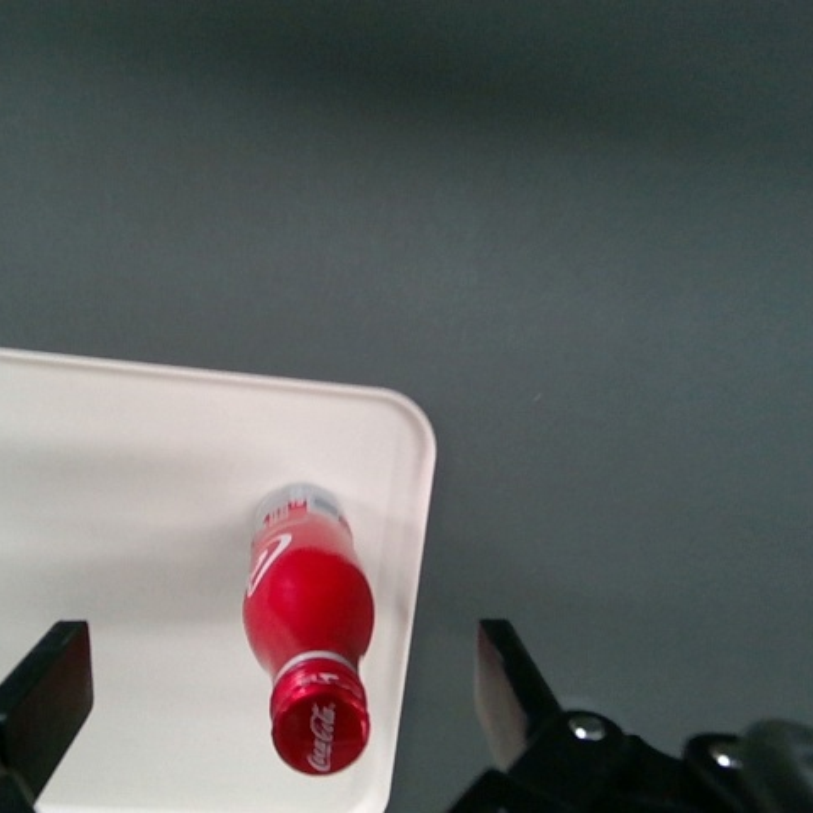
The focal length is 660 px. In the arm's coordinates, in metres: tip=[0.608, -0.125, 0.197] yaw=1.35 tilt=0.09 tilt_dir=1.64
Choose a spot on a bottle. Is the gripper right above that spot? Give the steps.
Bottle: pixel (310, 619)
Going straight down, the gripper lands at: (271, 471)
Offset right in the image ~ 0.011 m
Offset up in the image ~ -0.015 m
Image right, in the arm's axes = (cos(yaw), sin(yaw)) = (cos(1.35), sin(1.35)) = (0.219, 0.976)
Image up, in the arm's axes = (-sin(yaw), cos(yaw)) = (-0.976, 0.219)
Move = offset right * image right + offset up * image up = 0.011 * (0.219, 0.976) + (-0.015) * (-0.976, 0.219) = (0.017, 0.007) m
Target = tip + move = (0.608, -0.125) + (0.017, 0.007) = (0.625, -0.118) m
Distance to move = sqrt(0.017**2 + 0.007**2) = 0.018 m
Lined up (within 0.02 m)? 0.018 < 0.02, so yes
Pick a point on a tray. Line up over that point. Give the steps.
Tray: pixel (22, 508)
Going straight down, the gripper lands at: (271, 471)
Offset right in the image ~ -0.129 m
Offset up in the image ~ -0.016 m
Image right, in the arm's axes = (cos(yaw), sin(yaw)) = (cos(1.35), sin(1.35)) = (0.219, 0.976)
Image up, in the arm's axes = (-sin(yaw), cos(yaw)) = (-0.976, 0.219)
Move = offset right * image right + offset up * image up = -0.129 * (0.219, 0.976) + (-0.016) * (-0.976, 0.219) = (-0.013, -0.129) m
Target = tip + move = (0.608, -0.125) + (-0.013, -0.129) = (0.595, -0.254) m
Distance to move = sqrt((-0.013)**2 + (-0.129)**2) = 0.130 m
Lined up to begin with (within 0.02 m)? 0.130 >= 0.02, so no
